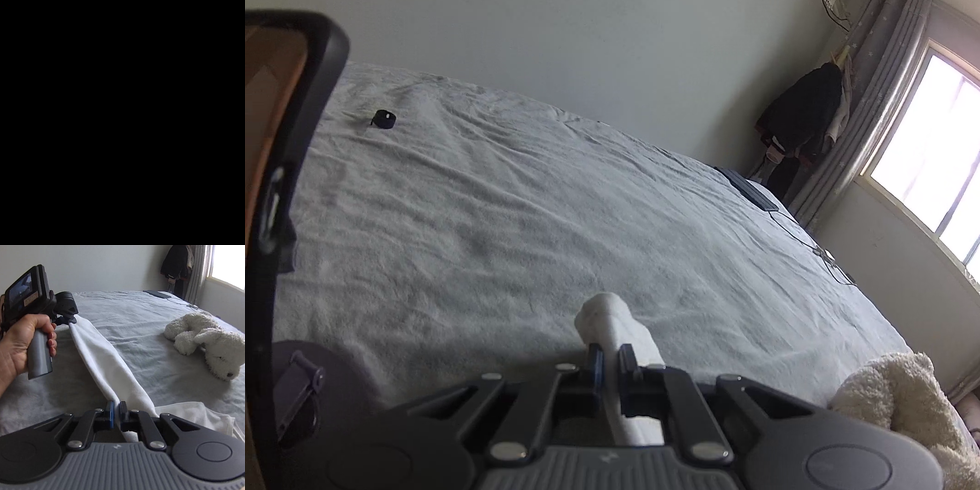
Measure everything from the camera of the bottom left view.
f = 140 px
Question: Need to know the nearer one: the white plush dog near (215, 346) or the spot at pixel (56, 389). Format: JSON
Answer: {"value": "spot at pixel (56, 389)"}

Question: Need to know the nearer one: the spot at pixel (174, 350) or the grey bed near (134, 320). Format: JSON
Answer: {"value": "spot at pixel (174, 350)"}

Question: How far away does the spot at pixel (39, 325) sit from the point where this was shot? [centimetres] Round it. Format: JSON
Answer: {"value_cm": 17}

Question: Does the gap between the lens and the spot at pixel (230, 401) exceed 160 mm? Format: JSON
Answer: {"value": true}

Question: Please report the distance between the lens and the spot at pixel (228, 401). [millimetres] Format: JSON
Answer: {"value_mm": 234}

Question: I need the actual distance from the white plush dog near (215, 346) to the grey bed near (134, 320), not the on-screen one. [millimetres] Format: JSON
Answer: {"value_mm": 306}

